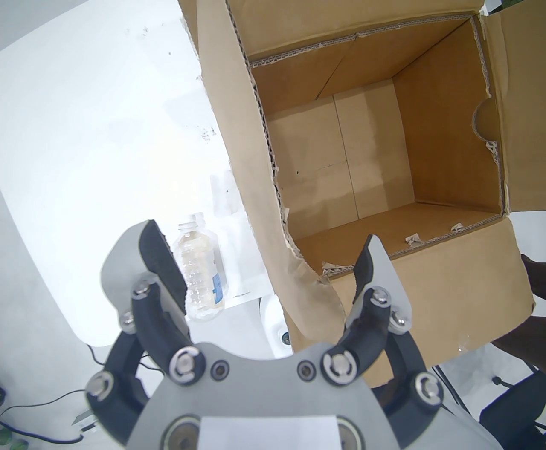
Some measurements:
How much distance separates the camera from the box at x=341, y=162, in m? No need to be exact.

It's 0.36 meters away.

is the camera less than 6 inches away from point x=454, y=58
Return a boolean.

False

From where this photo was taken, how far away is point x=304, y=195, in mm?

About 366 millimeters from the camera.

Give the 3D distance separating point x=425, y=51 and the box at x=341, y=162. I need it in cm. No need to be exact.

It's about 19 centimeters.

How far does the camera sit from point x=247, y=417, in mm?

Around 48 millimeters.

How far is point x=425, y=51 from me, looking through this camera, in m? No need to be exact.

Its depth is about 0.26 meters.

